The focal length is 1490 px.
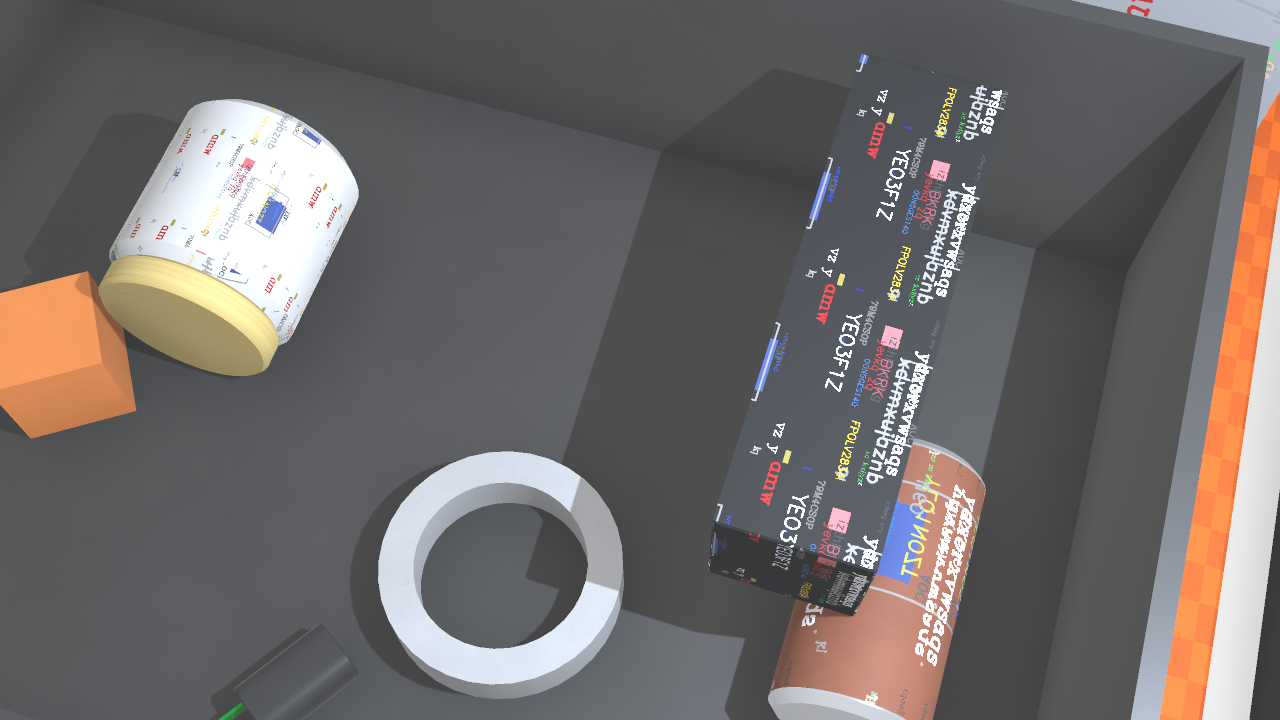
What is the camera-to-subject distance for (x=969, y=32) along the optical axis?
629 mm

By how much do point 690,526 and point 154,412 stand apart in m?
0.261

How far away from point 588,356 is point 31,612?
277mm

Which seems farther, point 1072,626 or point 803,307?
point 1072,626

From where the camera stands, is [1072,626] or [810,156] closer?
[1072,626]

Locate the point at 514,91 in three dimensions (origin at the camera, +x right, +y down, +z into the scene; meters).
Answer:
(-0.065, -0.139, 0.772)

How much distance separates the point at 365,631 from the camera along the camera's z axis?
66.0 cm

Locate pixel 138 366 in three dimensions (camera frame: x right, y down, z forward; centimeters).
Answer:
(-24.3, 0.3, 72.2)

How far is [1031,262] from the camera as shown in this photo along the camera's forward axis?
74.4 cm

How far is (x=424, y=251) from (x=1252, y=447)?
0.981m

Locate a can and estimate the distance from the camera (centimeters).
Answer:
[894, 612], 59.4 centimeters

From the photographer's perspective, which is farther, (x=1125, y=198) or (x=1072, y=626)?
(x=1125, y=198)

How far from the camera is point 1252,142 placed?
57.4cm

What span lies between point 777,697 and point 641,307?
0.711 ft

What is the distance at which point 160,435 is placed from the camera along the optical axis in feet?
2.312

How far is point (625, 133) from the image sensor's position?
2.536ft

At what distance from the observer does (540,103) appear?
774 millimetres

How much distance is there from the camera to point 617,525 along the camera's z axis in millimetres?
682
